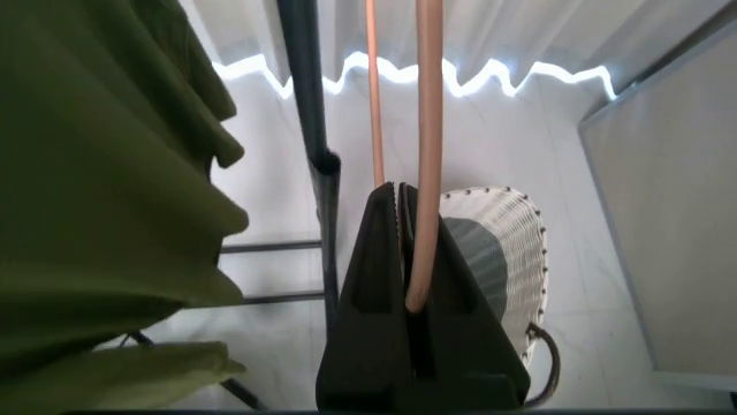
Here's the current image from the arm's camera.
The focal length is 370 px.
The point at <608, 353> is less than 0.52 metres from camera, true? (yes/no) Answer: no
how far away is the point at <288, 250> from the camera in this shot
(Unit: m) A rough figure will do. Answer: 1.08 metres
what is distance of the point at <654, 152> to the camera
(Unit: m) A rough figure will do. Answer: 1.05 metres
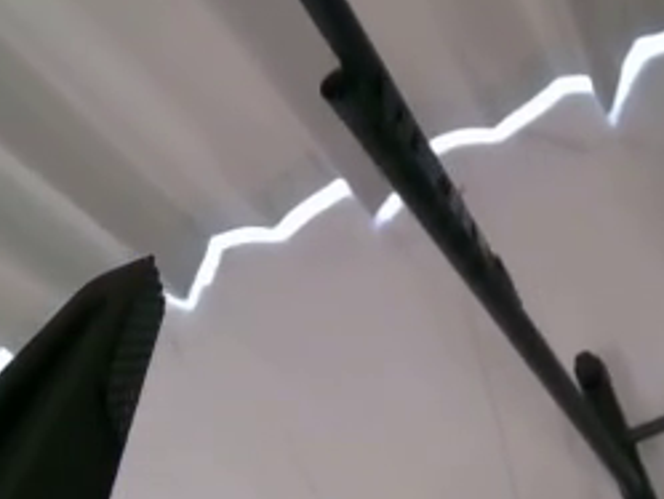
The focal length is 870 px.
The point at <350, 412> is less than 2 metres from camera, true? (yes/no) Answer: yes
how far away is the point at <545, 20> from the camera in this shot
(Unit: m) A rough figure will do. Answer: 1.31 metres
what is distance of the point at <310, 420> to the camera
(Unit: m) A rough figure will do. Answer: 1.33 metres
